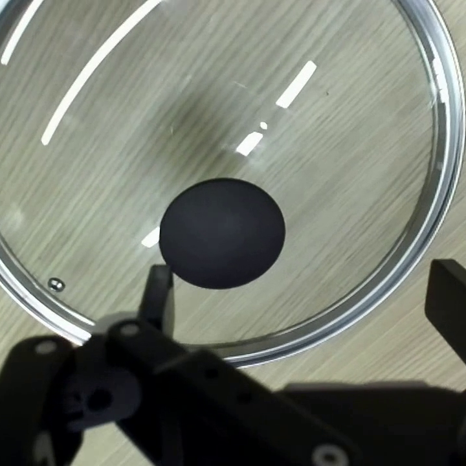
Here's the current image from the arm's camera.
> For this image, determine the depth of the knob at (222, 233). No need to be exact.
Around 0.21 meters.
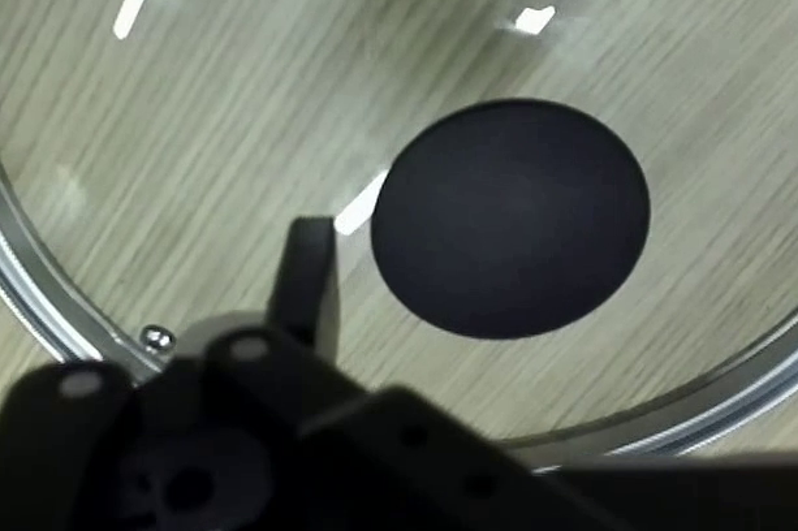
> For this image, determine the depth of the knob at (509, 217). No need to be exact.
Around 0.19 meters.
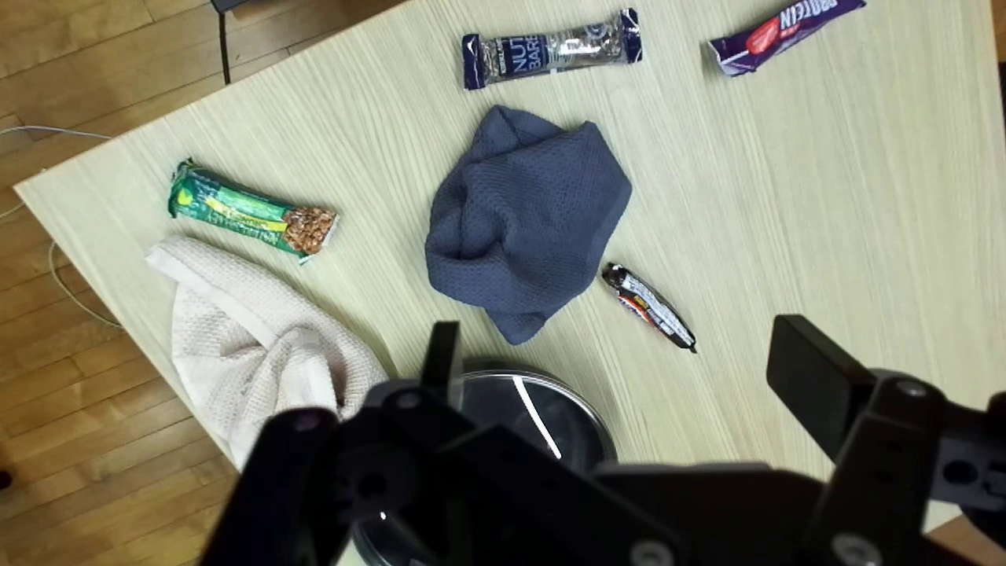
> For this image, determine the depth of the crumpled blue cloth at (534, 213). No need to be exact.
Around 0.52 meters.
